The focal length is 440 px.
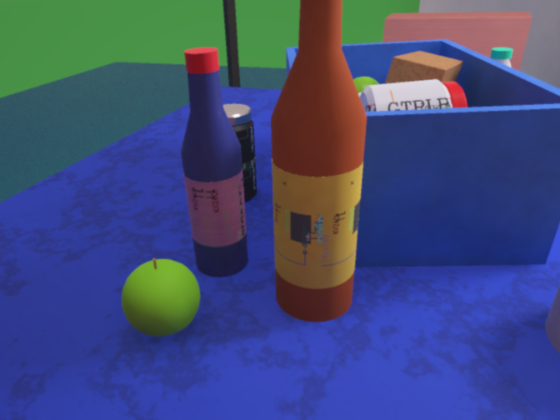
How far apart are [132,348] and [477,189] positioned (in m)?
0.360

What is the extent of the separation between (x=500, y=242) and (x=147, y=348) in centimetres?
36.9

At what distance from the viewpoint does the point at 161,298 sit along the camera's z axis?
363 millimetres

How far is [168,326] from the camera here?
1.216ft

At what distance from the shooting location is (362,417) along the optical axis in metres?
0.330

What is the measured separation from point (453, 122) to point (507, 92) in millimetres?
173

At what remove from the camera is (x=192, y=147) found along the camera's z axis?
0.408 meters

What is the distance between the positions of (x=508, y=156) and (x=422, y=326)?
0.177 m

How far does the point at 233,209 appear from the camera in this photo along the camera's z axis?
442 mm

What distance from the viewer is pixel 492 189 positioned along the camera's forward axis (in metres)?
0.444

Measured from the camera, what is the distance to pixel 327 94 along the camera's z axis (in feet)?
1.053

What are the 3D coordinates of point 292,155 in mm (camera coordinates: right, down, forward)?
(10, -42, 339)

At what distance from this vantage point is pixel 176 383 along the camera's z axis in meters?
0.354

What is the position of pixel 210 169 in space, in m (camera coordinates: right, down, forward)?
(-0.066, -0.038, 0.411)

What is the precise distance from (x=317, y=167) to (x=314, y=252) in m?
0.079

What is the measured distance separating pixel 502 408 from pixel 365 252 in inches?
7.39

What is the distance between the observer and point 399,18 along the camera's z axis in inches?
79.36

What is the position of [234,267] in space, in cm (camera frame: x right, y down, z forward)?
(-5.0, 6.3, 47.5)

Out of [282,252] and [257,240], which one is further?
[257,240]
